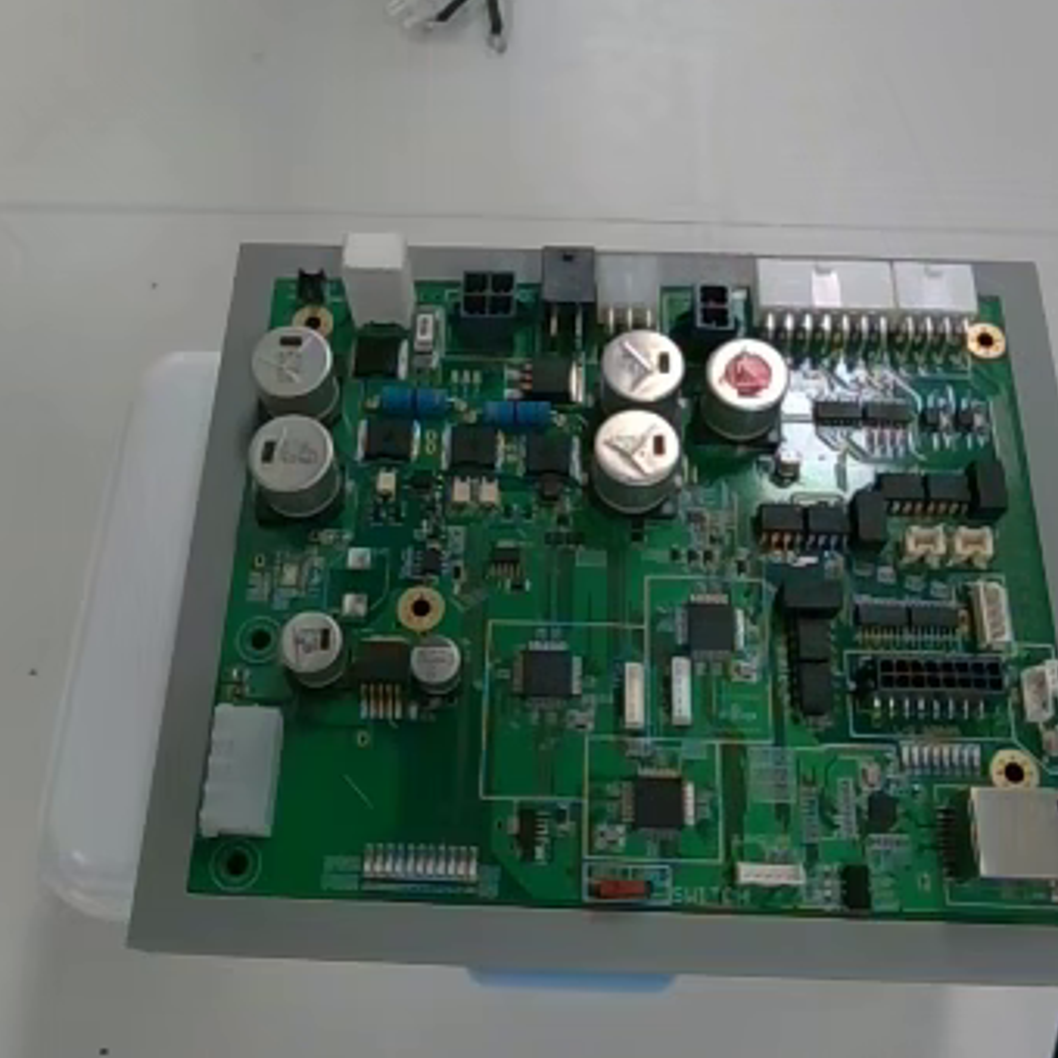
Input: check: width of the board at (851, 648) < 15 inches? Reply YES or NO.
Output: YES
